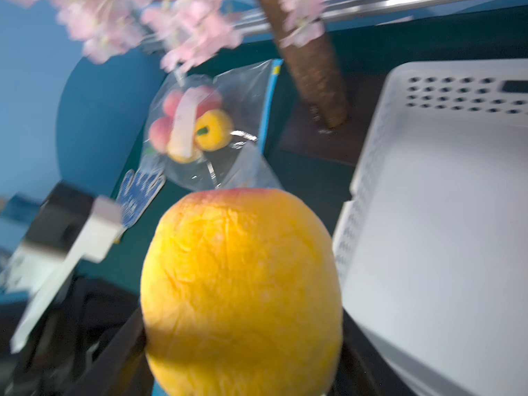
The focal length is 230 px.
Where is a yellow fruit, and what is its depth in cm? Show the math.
Pixel: (240, 291)
Endpoints: (140, 292), (340, 292)
Span in pixels = 340 - 140 = 200 px
Actual span ≈ 6.1 cm
Distance = focal length × actual span / span in pixels = 230 × 6.1 / 200 = 7.0 cm
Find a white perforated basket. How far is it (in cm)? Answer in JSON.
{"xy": [448, 237], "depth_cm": 25.4}
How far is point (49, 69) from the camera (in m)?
0.566
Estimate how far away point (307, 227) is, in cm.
7.1
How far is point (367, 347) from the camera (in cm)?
6.7
